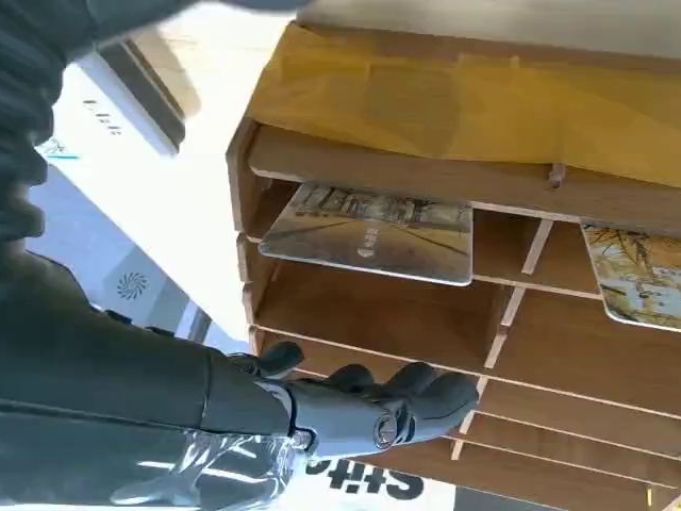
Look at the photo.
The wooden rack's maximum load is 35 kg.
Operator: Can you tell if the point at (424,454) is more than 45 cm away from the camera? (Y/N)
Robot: N
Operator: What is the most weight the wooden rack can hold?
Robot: The wooden rack can hold at most 35 kg.
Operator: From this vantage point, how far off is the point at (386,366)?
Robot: 21.8 cm
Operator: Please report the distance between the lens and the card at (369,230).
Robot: 12.9 cm
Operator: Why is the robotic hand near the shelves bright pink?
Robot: The robotic hand isn't pink; it's dark grey or black.
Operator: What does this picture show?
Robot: A dark robotic hand reaches beside a brown wooden rack of compartments, with two picture-printed cards sticking out of its upper slots.
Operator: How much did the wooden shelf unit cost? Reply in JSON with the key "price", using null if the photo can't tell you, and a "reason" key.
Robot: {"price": null, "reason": "The photo doesn't show what the shelf unit cost."}
